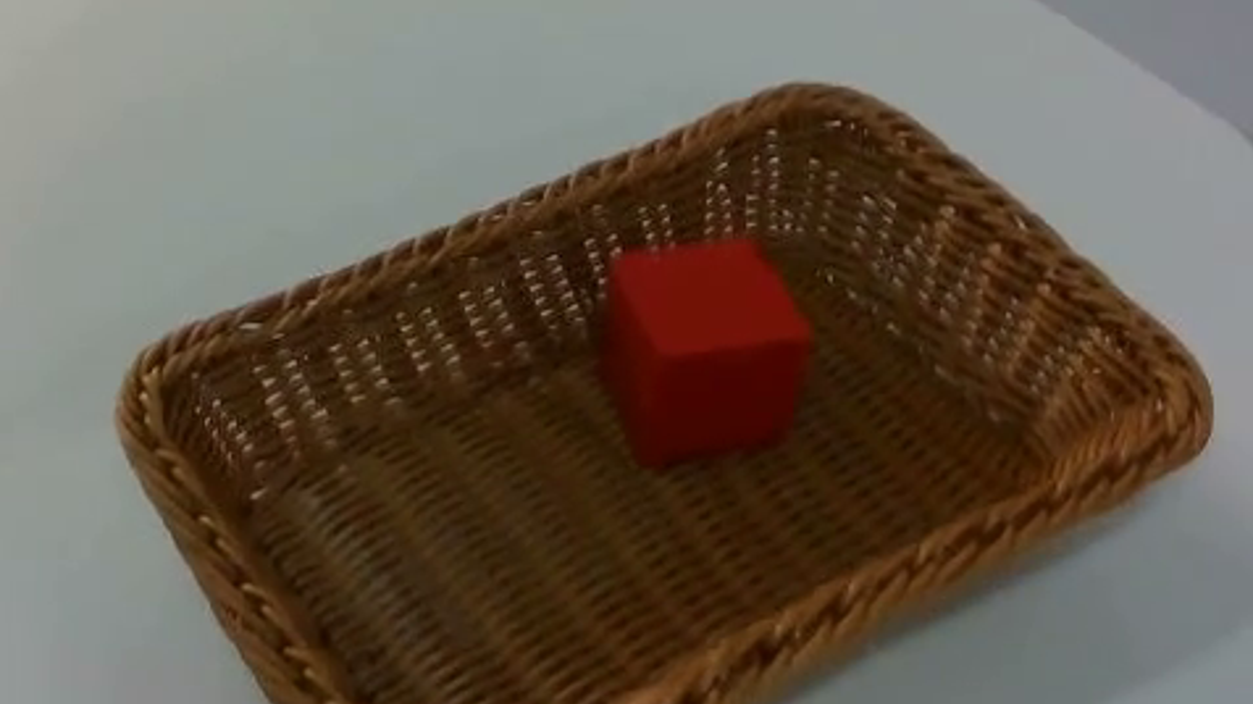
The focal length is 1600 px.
1. Would you mind estimating how wide the red block near column 710, row 340 is?
(1) 7 cm
(2) 3 cm
1
2. Determine the distance from the basket near column 500, row 618 to the red block near column 710, row 340.
(1) 10 cm
(2) 6 cm
1
